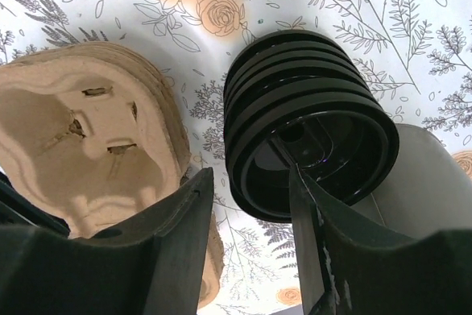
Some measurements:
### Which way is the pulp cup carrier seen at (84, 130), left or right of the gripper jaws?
It's left for the pulp cup carrier seen at (84, 130).

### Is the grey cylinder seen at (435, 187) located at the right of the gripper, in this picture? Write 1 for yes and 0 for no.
1

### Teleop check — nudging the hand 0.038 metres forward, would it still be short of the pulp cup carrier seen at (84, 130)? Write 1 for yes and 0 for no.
1

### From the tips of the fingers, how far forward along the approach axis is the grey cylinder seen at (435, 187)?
The grey cylinder seen at (435, 187): 1.9 centimetres.

